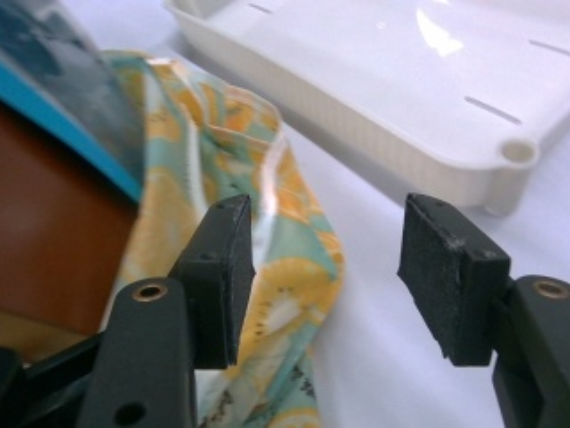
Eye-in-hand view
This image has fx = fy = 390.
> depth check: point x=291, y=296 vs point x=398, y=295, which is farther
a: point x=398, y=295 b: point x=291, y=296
a: point x=398, y=295
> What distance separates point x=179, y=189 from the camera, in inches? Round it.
6 in.
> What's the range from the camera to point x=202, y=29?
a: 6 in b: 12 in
b: 12 in
